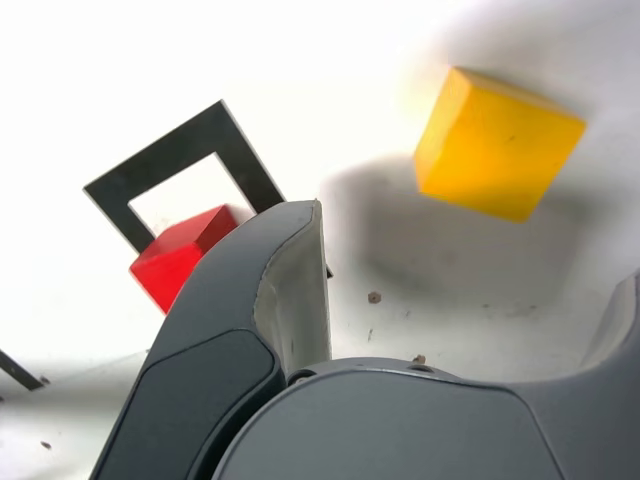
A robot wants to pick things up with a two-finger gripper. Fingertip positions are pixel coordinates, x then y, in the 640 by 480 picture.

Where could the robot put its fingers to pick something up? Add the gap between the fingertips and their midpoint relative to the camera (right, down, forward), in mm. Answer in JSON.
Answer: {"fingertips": [[457, 226], [517, 18]], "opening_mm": 84, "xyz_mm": [67, -42, 157]}

